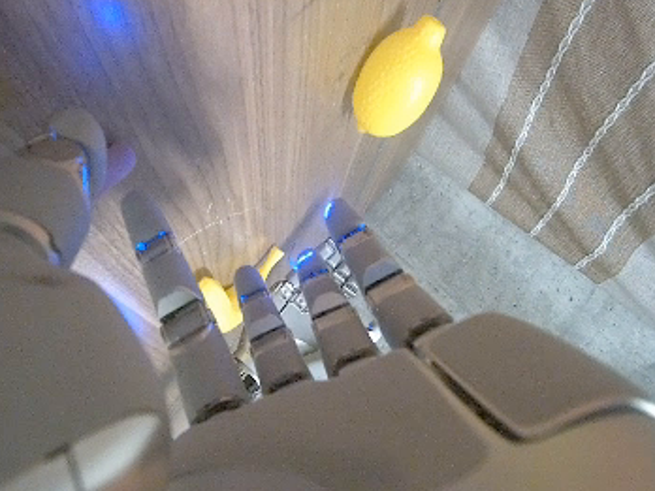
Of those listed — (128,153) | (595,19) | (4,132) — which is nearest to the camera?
(4,132)

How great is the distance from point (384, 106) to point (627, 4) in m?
0.411

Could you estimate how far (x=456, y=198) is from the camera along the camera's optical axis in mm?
977

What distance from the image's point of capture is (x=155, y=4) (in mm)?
130

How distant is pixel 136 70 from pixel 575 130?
712 mm

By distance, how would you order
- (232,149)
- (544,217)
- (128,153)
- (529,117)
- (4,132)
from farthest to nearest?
(544,217), (529,117), (232,149), (128,153), (4,132)

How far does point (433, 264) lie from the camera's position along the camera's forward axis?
3.135 feet

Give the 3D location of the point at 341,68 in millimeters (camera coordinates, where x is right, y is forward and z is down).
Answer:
(8, 297, -109)

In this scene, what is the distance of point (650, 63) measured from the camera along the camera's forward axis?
569mm

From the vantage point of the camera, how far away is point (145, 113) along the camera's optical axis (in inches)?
6.15

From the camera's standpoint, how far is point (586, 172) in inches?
28.95

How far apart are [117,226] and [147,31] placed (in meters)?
0.085

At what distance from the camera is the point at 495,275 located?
951 millimetres

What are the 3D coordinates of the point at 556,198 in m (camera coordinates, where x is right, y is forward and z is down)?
(0.401, 0.811, -0.073)

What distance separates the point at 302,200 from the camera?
1.428 feet

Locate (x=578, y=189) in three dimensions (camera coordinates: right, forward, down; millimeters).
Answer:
(414, 767, -83)

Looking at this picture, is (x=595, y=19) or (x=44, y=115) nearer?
(x=44, y=115)

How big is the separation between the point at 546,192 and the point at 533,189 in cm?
2.4

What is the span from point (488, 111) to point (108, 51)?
746 millimetres

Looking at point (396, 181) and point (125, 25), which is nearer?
point (125, 25)

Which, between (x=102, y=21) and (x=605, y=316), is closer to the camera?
(x=102, y=21)

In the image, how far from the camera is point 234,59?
183 millimetres

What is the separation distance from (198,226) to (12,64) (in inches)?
6.35
